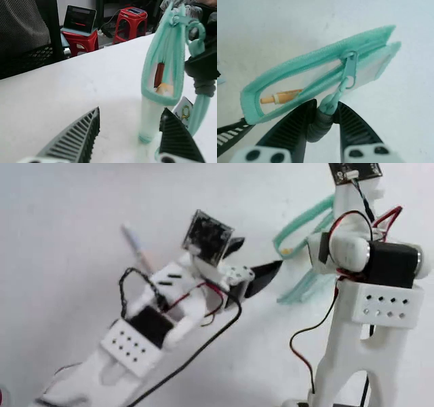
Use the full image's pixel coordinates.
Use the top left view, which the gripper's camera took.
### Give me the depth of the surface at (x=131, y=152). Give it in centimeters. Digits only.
26.7

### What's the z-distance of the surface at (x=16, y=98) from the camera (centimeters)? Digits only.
33.6

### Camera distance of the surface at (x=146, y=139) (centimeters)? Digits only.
27.4

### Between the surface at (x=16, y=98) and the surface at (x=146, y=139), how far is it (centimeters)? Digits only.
28.5

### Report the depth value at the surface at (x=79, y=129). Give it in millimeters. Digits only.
100

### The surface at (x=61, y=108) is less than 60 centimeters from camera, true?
Yes.

